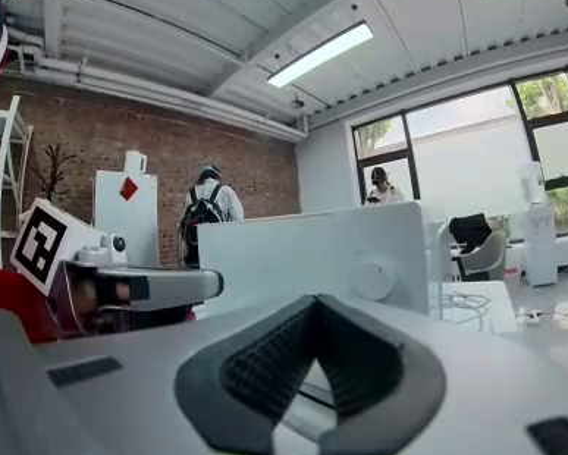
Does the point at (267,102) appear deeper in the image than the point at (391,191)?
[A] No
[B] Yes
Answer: [B]
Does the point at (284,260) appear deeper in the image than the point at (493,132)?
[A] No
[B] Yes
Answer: [A]
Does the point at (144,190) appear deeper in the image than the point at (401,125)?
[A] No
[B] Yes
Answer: [A]
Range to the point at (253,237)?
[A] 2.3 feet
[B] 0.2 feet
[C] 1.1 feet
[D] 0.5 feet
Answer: [C]
